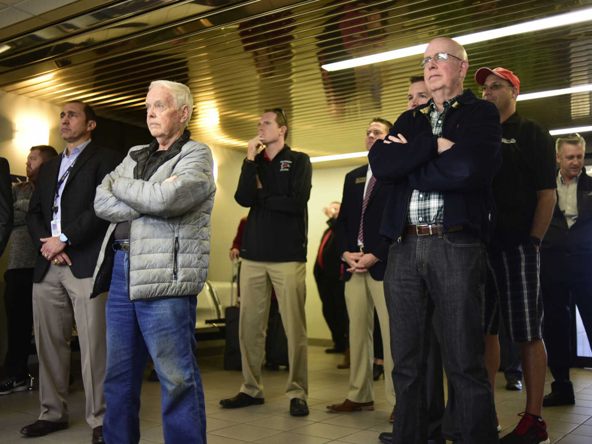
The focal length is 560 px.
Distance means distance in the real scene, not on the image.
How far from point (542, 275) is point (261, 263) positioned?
7.58ft

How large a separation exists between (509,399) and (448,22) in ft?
9.94

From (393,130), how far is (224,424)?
7.13 ft

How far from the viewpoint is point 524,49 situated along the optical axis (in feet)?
15.6

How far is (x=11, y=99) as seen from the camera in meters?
5.96

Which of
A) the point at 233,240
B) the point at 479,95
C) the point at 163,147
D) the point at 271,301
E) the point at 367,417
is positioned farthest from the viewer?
the point at 233,240

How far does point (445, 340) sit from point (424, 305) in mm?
152

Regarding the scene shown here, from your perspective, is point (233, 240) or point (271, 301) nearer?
point (271, 301)

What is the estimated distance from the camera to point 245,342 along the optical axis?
13.1ft

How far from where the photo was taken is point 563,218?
4.81 m

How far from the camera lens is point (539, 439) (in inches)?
118

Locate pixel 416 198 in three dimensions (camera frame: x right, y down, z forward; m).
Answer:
(0.48, -0.09, 2.24)

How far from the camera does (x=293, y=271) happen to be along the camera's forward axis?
12.9ft

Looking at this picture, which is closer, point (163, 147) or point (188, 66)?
point (163, 147)

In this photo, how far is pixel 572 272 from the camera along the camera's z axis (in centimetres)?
442

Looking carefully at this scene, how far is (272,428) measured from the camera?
3.45 meters

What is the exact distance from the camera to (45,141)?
624 centimetres

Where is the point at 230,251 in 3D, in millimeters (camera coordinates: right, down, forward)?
(-821, 374, 7024)

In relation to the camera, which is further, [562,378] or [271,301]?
[271,301]

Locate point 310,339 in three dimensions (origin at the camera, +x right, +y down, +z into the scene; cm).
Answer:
(25, 195, 928)

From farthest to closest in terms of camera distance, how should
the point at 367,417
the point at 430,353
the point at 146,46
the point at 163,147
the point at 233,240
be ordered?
the point at 233,240 > the point at 146,46 > the point at 367,417 > the point at 430,353 > the point at 163,147

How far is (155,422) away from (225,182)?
5428 millimetres

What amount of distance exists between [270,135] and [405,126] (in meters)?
1.89
